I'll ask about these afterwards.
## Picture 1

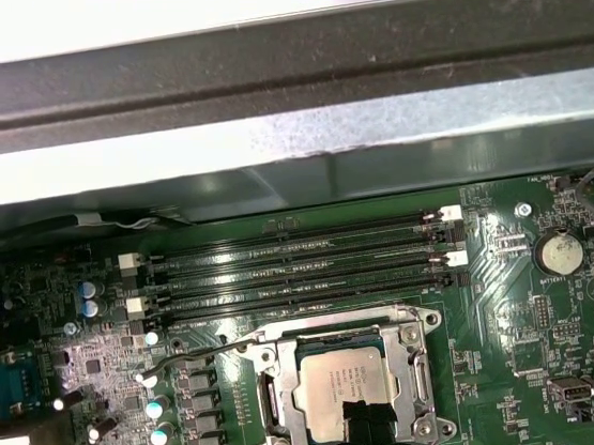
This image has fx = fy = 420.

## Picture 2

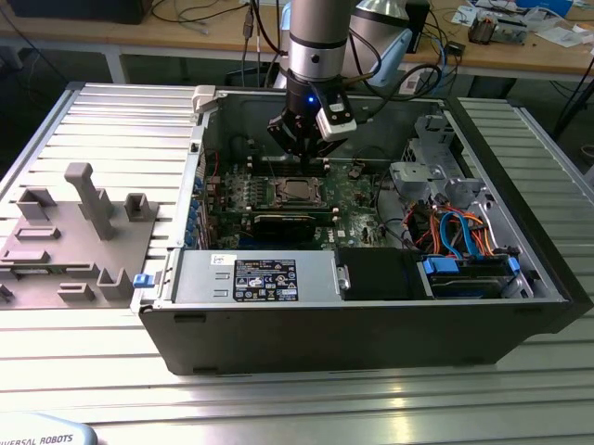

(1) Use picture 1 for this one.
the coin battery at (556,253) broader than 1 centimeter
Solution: yes
